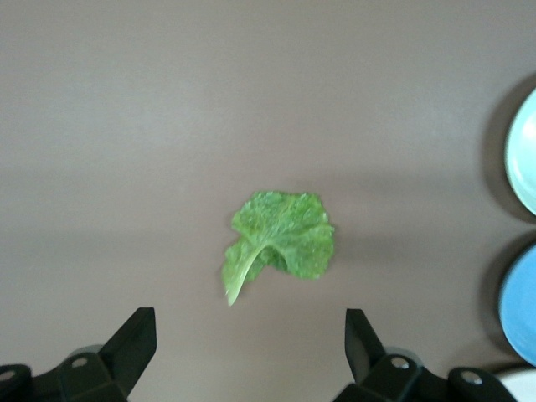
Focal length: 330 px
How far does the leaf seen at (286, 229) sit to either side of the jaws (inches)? 1.1 right
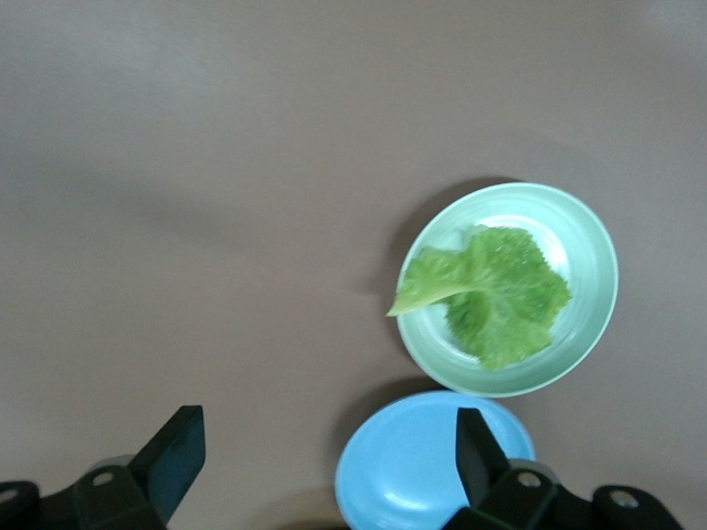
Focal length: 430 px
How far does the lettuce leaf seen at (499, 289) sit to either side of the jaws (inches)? 5.4 right
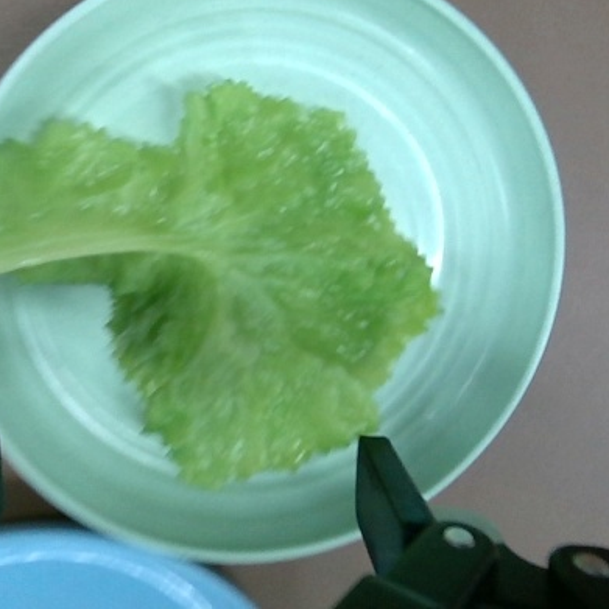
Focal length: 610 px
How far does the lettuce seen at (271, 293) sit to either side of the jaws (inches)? 1.1 right
